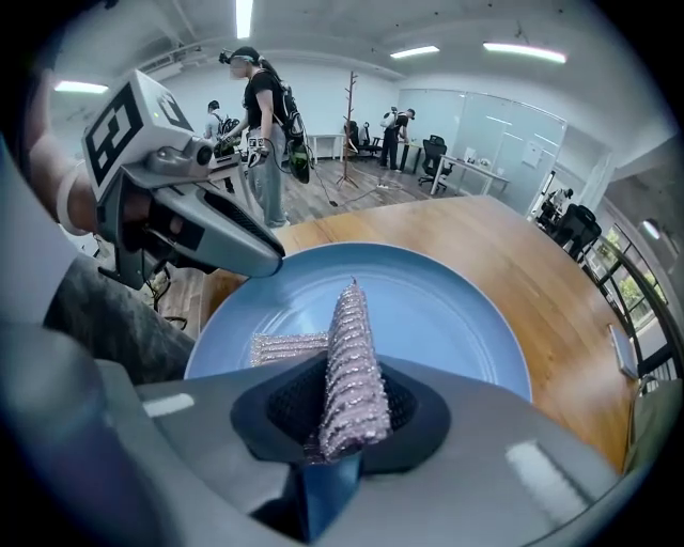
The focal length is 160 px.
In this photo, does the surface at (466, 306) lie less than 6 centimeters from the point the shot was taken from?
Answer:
No.
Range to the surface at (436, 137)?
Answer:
Approx. 203.5 centimeters.
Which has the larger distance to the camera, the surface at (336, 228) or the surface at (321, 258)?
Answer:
The surface at (336, 228).
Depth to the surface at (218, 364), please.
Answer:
Approx. 9.2 centimeters.
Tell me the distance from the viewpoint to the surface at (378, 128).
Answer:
Approx. 354.3 centimeters.
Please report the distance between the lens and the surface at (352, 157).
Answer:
Approx. 404.6 centimeters.
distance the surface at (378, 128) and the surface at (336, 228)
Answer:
Approx. 528.4 centimeters.
